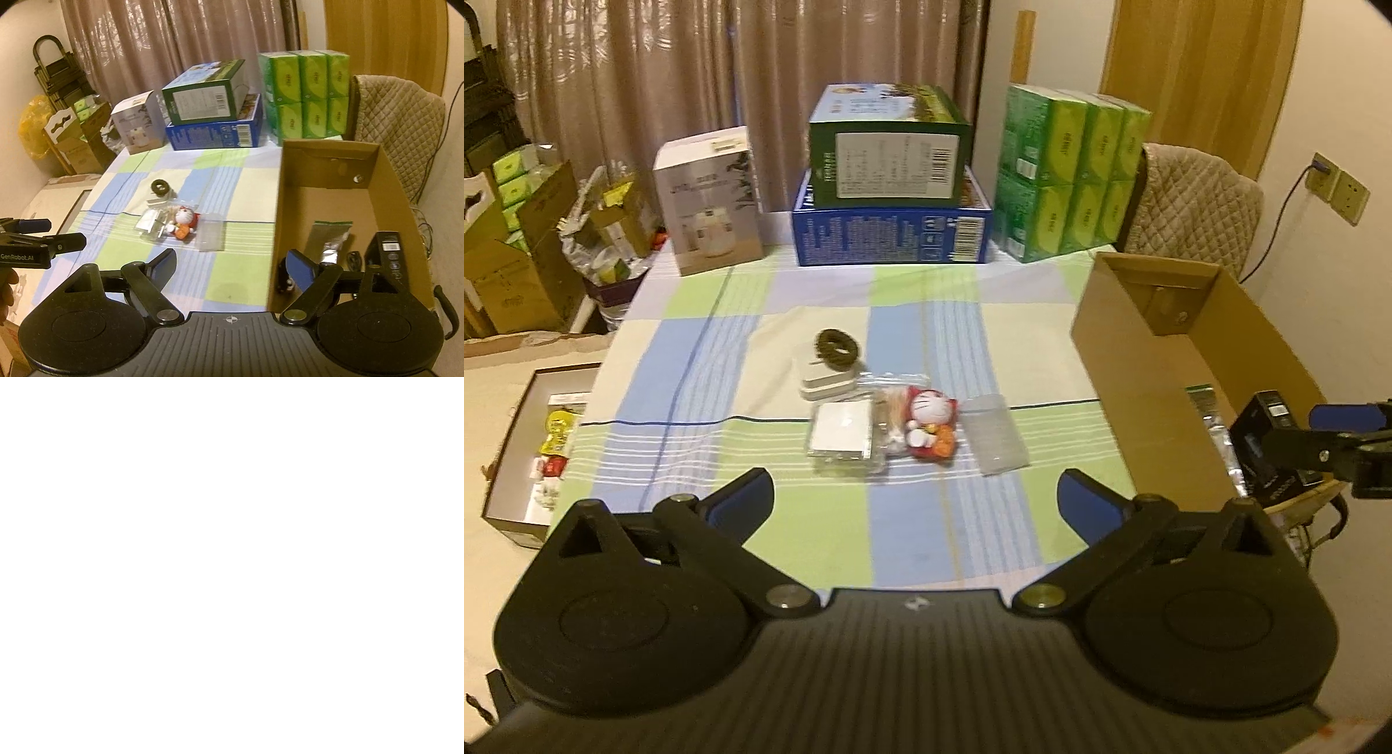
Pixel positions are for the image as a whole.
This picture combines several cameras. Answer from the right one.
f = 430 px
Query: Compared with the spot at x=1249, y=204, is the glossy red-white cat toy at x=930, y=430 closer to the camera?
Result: yep
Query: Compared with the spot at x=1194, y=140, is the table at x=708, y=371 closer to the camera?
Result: yep
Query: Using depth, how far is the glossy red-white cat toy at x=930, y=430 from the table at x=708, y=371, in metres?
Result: 0.264 m
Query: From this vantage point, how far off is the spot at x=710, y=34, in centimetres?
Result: 96.7 cm
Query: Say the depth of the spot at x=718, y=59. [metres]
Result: 1.031 m
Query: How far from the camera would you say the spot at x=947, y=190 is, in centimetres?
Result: 54.2 cm
